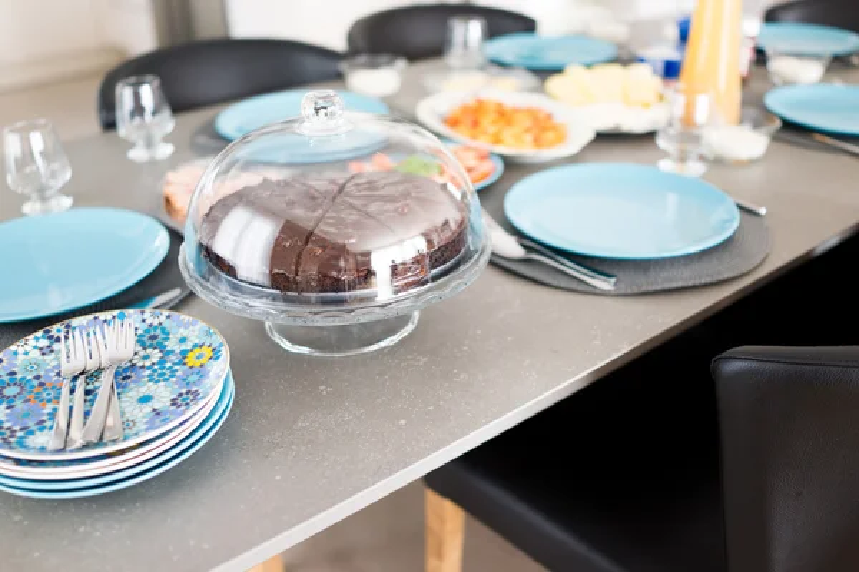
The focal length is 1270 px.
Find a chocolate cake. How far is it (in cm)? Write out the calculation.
Pixel: (337, 232)
Edges: (199, 238), (466, 226)
Span in pixels = √((466 − 199)² + (238 − 226)²) = 267 px
Actual span ≈ 26.4 cm
Distance = focal length × actual span / span in pixels = 1270 × 26.4 / 267 = 125.6 cm
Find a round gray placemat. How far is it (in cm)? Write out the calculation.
Pixel: (659, 270)
Edges: (493, 262), (768, 250)
Span in pixels = √((768 − 493)² + (262 − 250)²) = 275 px
Actual span ≈ 30.6 cm
Distance = focal length × actual span / span in pixels = 1270 × 30.6 / 275 = 141.3 cm
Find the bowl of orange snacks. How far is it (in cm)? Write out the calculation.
Pixel: (507, 123)
Edges: (415, 109), (594, 136)
Span in pixels = √((594 − 415)² + (136 − 109)²) = 181 px
Actual span ≈ 25.1 cm
Distance = focal length × actual span / span in pixels = 1270 × 25.1 / 181 = 176.1 cm
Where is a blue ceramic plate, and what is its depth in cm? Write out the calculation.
Pixel: (622, 212)
Edges: (504, 203), (739, 220)
Span in pixels = √((739 − 504)² + (220 − 203)²) = 236 px
Actual span ≈ 28.4 cm
Distance = focal length × actual span / span in pixels = 1270 × 28.4 / 236 = 152.8 cm
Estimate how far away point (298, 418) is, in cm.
120.3
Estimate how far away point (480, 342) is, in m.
1.307
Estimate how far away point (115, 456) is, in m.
1.110
